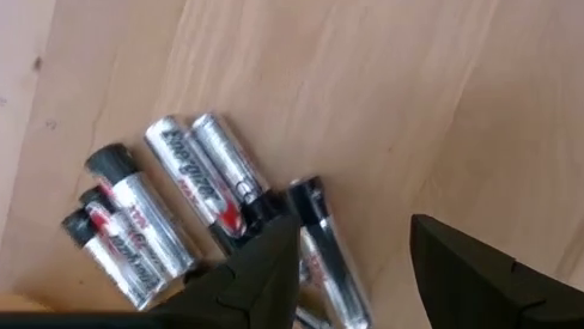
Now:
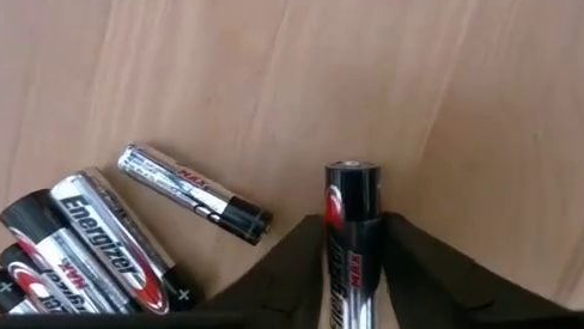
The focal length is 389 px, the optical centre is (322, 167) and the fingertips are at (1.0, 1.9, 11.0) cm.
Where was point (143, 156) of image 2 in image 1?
[212, 125]
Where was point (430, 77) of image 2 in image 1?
[453, 74]
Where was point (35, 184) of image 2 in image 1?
[114, 138]
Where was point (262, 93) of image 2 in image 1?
[307, 79]
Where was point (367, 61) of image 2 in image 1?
[400, 59]
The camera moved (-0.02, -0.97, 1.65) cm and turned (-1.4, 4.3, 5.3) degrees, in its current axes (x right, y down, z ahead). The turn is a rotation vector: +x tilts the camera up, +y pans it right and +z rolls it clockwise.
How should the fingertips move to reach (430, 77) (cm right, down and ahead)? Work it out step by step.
In image 1: (453, 74)
Lens distortion: small
With the camera's turn undone = (453, 74) rotated by (1.4, -4.3, -5.3) degrees = (413, 56)
Shift in y = 56 - 77 = -21 px
Pixels from centre = 56 - 167 = -111 px
Depth = (focal length × move down - pixels from centre × move ahead) / shift = (389 × (-0.97) - (-111) × 1.65) / (-21) = (-377.33 - (-183.15)) / (-21) = -194.18 / (-21) = 9.2 cm
Right of the camera = (x - centre x) × depth / focal length = (430 - 322) × 9.2 / 389 = 2.6 cm
Down from the camera = (y - centre y) × depth / focal length = (77 - 167) × 9.2 / 389 = -2.1 cm
Offset = (right, down, depth) - fingertips = (2.6, -2.1, 9.2) - (1.0, 1.9, 11.0) = (1.6, -4.0, -1.8) cm
Would closing now pinch that exact spot? no
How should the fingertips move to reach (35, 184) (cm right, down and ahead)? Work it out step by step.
In image 1: (114, 138)
Lens distortion: small
With the camera's turn undone = (114, 138) rotated by (1.4, -4.3, -5.3) degrees = (72, 149)
Shift in x = 72 - 35 = 37 px
Pixels from centre = 72 - 322 = -250 px
Depth = (focal length × move right - pixels from centre × move ahead) / shift = (389 × (-0.02) - (-250) × 1.65) / 37 = (-7.78 - (-412.5)) / 37 = 404.72 / 37 = 10.9 cm
Right of the camera ≈ -8.2 cm
Down from the camera ≈ 0.5 cm
Offset = (right, down, depth) - fingertips = (-8.2, 0.5, 10.9) - (1.0, 1.9, 11.0) = (-9.2, -1.4, -0.1) cm
Would closing now pinch that exact spot? no
